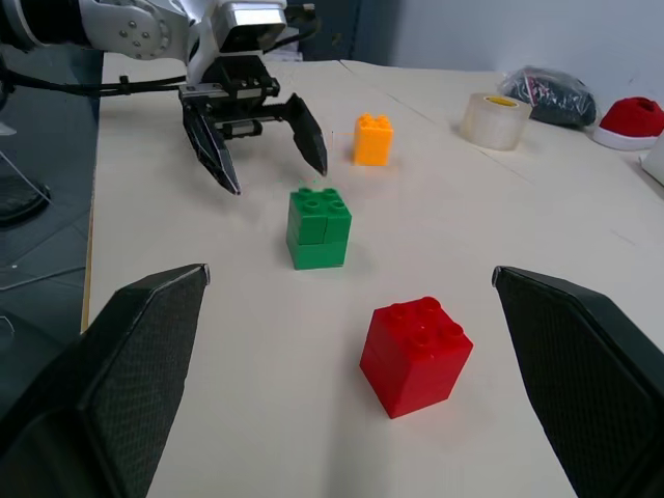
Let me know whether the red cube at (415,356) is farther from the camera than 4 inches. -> yes
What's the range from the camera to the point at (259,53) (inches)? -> about 12.4 inches
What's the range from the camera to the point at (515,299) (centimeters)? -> about 9.2 centimeters
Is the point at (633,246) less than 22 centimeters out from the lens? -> no
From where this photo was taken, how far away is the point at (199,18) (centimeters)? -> about 31.2 centimeters
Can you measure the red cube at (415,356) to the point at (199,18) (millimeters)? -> about 298 millimeters
